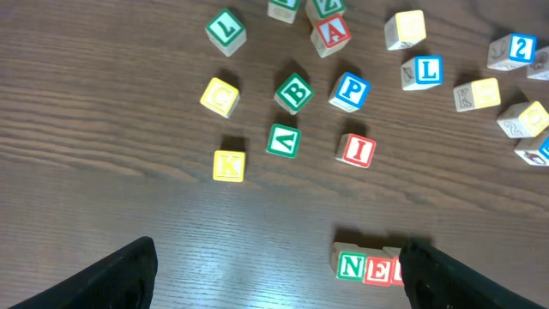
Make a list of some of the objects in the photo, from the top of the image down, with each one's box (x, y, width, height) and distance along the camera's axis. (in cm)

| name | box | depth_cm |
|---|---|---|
| green letter block | [206, 9, 40, 48] | 28.1 |
| yellow letter block | [395, 10, 31, 32] | 29.4 |
| red letter block | [311, 14, 41, 44] | 28.8 |
| green letter block | [274, 73, 41, 42] | 28.7 |
| yellow letter block | [200, 78, 39, 40] | 28.1 |
| yellow letter block | [472, 78, 29, 31] | 30.0 |
| green letter block | [266, 124, 35, 35] | 28.7 |
| red letter block | [336, 134, 40, 34] | 29.2 |
| yellow letter block | [213, 150, 32, 32] | 28.3 |
| green letter block | [336, 251, 31, 31] | 29.4 |
| red letter block | [364, 257, 29, 30] | 29.6 |

